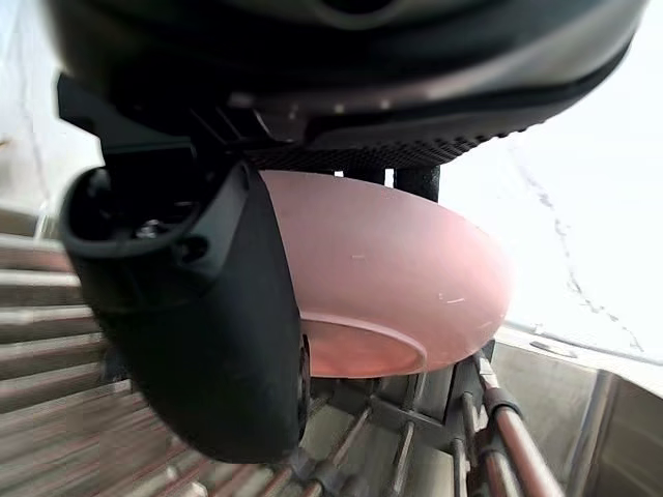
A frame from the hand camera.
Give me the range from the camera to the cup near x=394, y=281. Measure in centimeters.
8.0 centimeters
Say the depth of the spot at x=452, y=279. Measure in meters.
0.082 meters
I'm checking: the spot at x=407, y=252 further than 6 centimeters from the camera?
Yep
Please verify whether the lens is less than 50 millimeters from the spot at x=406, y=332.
Nope
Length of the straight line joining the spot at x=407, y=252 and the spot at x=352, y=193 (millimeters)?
20 millimeters
